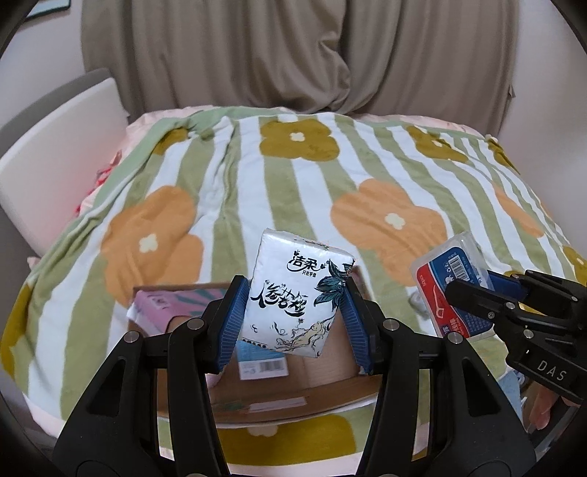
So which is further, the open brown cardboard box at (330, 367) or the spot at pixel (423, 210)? spot at pixel (423, 210)
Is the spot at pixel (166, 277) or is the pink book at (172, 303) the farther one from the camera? spot at pixel (166, 277)
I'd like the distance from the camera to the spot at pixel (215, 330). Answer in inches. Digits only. 2.9
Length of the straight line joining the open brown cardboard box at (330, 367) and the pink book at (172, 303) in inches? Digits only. 9.8
